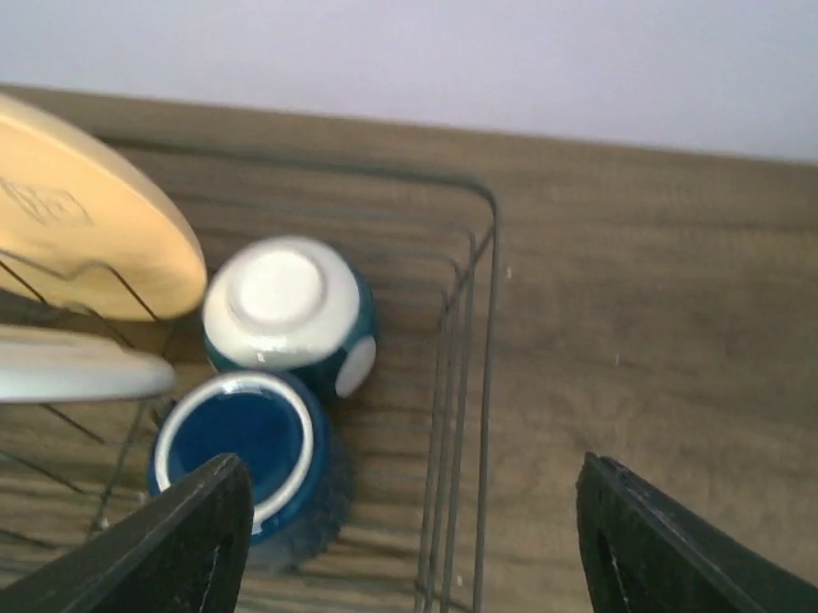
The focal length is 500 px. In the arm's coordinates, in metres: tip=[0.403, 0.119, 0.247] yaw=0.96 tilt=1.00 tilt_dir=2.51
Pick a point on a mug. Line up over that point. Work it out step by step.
Mug: at (288, 307)
Going straight down, the gripper lands at: (400, 574)
Error right in the image ≈ -0.067 m
Error up in the image ≈ 0.131 m
Image right, in the arm's axes = (cos(yaw), sin(yaw)) = (cos(0.96), sin(0.96)) = (0.574, 0.819)
Image up, in the arm's axes = (-sin(yaw), cos(yaw)) = (-0.819, 0.574)
Move = error right × image right + error up × image up = -0.067 × (0.574, 0.819) + 0.131 × (-0.819, 0.574) = (-0.146, 0.020) m
New position = tip + move = (0.403, 0.119) + (-0.146, 0.020) = (0.257, 0.139) m
Distance to move = √((-0.146)² + 0.020²) = 0.147 m
Lined up before moving (within 0.02 m)? 0.147 ≥ 0.02, so no
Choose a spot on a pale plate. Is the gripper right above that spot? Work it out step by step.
Pale plate: at (78, 207)
Going straight down, the gripper lands at: (400, 574)
Error right in the image ≈ -0.192 m
Error up in the image ≈ 0.180 m
Image right, in the arm's axes = (cos(yaw), sin(yaw)) = (cos(0.96), sin(0.96)) = (0.574, 0.819)
Image up, in the arm's axes = (-sin(yaw), cos(yaw)) = (-0.819, 0.574)
Move = error right × image right + error up × image up = -0.192 × (0.574, 0.819) + 0.180 × (-0.819, 0.574) = (-0.258, -0.054) m
New position = tip + move = (0.403, 0.119) + (-0.258, -0.054) = (0.145, 0.065) m
Distance to move = √((-0.258)² + (-0.054)²) = 0.264 m
Lined up (within 0.02 m)? 0.264 ≥ 0.02, so no
